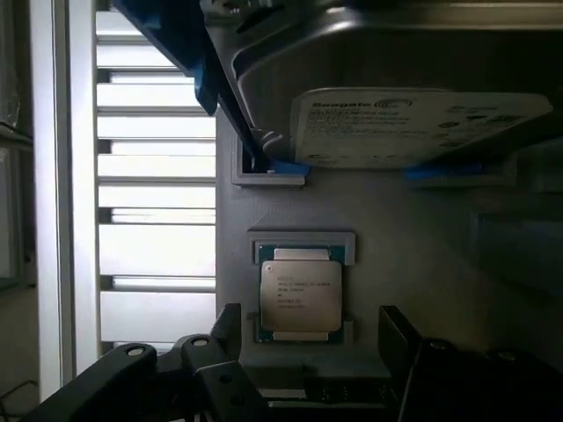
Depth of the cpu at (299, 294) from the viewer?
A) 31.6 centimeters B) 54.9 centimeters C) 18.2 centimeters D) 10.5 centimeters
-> C)
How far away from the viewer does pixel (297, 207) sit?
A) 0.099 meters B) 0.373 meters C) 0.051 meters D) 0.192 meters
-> D)
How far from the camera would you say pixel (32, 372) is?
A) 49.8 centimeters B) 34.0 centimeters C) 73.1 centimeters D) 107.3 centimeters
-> D)
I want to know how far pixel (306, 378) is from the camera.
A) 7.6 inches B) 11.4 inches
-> A)
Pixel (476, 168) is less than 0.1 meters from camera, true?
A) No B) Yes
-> A)
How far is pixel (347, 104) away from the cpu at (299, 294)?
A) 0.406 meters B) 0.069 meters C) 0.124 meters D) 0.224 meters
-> C)
